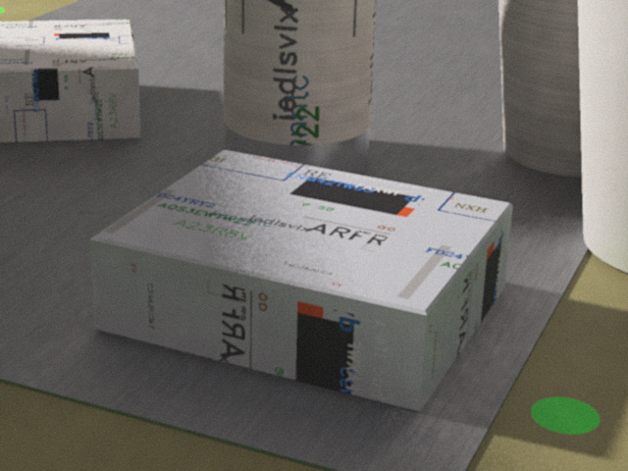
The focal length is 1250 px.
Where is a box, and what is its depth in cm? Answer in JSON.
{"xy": [305, 274], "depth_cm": 31.0}
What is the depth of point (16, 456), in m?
0.286
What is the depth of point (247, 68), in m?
0.426
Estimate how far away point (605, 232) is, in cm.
38.2
